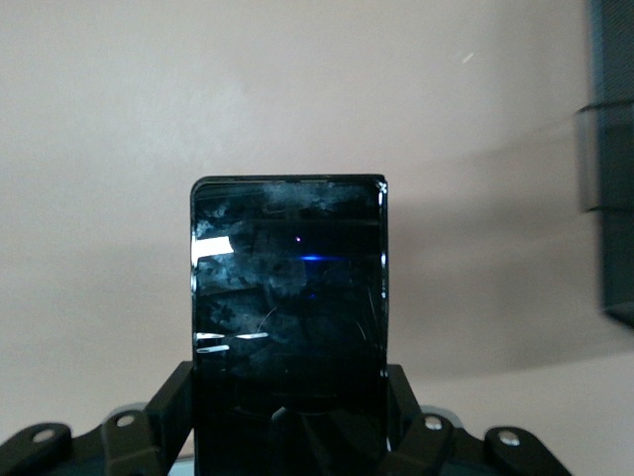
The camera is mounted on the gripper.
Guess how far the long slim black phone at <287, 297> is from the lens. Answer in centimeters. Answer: 14.4 centimeters
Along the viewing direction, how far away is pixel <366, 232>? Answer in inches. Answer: 5.6 inches
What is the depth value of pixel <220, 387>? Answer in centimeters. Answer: 14.4 centimeters
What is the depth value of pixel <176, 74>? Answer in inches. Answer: 12.1 inches
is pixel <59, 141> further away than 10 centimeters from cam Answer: yes
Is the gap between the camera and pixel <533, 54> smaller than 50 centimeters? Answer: yes
